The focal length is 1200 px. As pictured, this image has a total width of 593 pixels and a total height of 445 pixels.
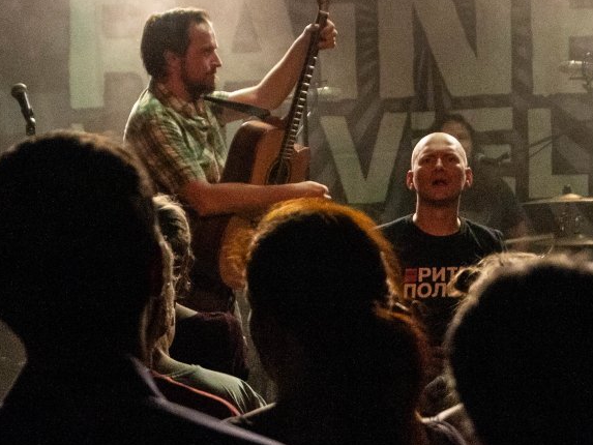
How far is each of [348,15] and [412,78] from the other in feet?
2.15

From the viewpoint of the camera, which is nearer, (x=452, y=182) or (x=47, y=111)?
(x=452, y=182)

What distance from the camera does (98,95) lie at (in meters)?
9.02

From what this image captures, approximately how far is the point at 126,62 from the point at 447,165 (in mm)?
4752

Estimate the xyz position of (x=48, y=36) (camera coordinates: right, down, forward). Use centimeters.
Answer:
(-179, -134, 898)

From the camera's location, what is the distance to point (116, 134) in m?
8.71

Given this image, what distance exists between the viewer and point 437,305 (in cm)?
448

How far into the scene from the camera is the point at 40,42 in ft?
29.5

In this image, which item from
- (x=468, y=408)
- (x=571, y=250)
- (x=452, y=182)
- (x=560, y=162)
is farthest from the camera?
(x=560, y=162)

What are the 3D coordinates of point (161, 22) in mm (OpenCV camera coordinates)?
(-536, -806, 4947)

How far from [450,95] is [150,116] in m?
4.23

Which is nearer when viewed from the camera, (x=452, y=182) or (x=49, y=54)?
(x=452, y=182)

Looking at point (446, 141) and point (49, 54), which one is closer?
point (446, 141)

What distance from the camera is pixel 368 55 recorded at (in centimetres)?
880

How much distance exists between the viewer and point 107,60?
901cm

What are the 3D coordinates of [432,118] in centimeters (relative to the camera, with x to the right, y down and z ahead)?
(98, -75, 868)

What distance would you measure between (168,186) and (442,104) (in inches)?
168

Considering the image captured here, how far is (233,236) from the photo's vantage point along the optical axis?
4.77m

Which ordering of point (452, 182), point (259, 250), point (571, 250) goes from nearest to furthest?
1. point (259, 250)
2. point (452, 182)
3. point (571, 250)

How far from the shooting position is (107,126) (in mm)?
8983

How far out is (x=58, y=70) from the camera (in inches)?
355

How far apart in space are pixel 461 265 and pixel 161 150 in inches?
49.6

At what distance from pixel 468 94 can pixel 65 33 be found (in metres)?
2.96
